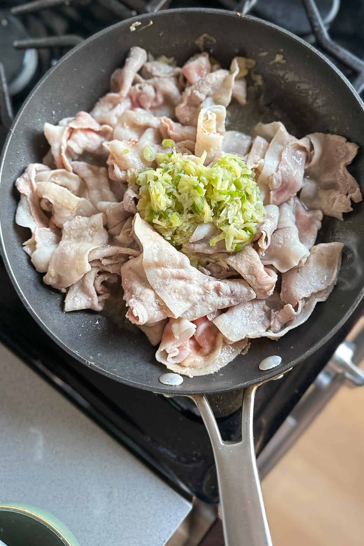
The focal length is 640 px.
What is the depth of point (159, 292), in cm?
45.8
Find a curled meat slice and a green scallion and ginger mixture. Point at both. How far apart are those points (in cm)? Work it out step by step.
Curled meat slice: at (184, 278), depth ≈ 45.9 cm
Green scallion and ginger mixture: at (201, 199), depth ≈ 45.2 cm
Gap in the image plane ≈ 5.8 cm
Depth gap = 45.9 − 45.2 = 0.7 cm
Distance = √(gap in the image plane² + depth gap²) = √(5.8² + 0.7²) = 5.8 cm
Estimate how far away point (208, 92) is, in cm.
51.5
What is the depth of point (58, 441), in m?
0.488
